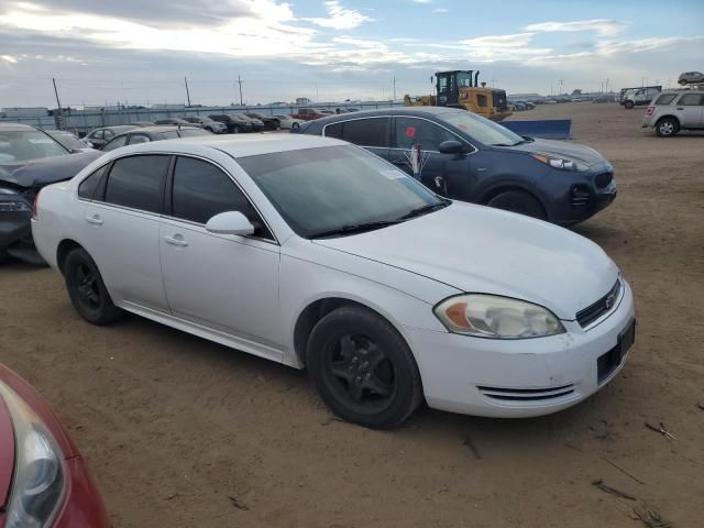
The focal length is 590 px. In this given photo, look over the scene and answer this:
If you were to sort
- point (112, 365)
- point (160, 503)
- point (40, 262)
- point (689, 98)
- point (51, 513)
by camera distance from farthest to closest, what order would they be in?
point (689, 98) → point (40, 262) → point (112, 365) → point (160, 503) → point (51, 513)

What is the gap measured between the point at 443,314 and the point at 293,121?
4504cm

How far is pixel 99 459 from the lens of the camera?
122 inches

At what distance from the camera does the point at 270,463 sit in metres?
2.99

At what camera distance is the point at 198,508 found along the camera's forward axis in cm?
270

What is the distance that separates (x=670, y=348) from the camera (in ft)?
13.3

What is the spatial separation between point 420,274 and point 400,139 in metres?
4.86

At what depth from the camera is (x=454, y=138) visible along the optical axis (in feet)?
23.3

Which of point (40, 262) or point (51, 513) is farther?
point (40, 262)

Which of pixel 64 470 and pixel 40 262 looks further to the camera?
pixel 40 262

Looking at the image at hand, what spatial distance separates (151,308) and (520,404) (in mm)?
2751

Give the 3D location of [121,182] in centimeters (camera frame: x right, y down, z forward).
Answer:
(-176, -63, 449)

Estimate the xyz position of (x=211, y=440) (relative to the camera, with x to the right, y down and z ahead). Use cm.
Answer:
(-77, 97, 322)

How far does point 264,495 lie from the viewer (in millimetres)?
2754

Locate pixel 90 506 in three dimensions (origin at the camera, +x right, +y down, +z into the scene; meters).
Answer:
(-0.78, 0.73, 1.76)

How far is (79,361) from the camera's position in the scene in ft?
14.1

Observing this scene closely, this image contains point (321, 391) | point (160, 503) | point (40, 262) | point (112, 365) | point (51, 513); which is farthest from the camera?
point (40, 262)

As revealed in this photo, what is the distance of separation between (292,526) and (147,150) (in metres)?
2.97

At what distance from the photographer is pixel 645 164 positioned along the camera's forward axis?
14.6 m

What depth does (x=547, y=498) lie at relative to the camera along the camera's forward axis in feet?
8.63

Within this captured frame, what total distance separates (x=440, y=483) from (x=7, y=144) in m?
7.89

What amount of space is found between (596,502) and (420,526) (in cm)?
80

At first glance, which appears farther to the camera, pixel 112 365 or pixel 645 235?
pixel 645 235
